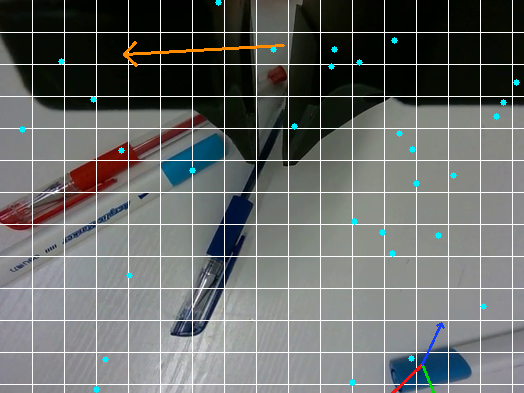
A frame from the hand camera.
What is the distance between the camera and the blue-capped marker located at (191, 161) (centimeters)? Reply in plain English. Its depth is about 14.9 cm.
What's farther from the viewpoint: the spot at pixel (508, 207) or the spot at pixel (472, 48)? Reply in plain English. My answer is the spot at pixel (508, 207).
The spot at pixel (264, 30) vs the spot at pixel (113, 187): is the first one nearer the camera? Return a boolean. false
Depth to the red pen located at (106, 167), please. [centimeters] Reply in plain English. 14.7 cm from the camera.
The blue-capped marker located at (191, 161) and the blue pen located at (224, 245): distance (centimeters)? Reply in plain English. ~4.2 cm
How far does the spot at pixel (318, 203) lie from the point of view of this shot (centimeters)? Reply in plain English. 15.5 cm from the camera.
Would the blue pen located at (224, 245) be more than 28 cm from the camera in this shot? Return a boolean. false
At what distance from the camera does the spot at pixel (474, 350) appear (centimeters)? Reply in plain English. Around 14.4 cm.
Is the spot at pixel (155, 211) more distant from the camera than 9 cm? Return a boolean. true
